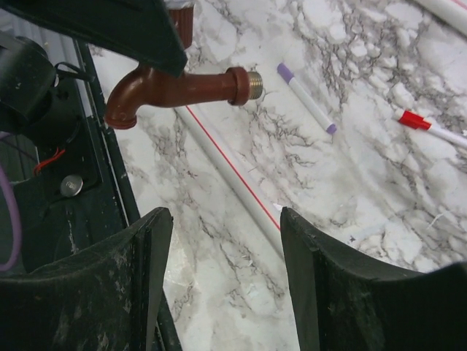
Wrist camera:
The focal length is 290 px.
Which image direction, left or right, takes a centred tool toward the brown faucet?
left
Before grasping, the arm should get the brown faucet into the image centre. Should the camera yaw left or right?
left
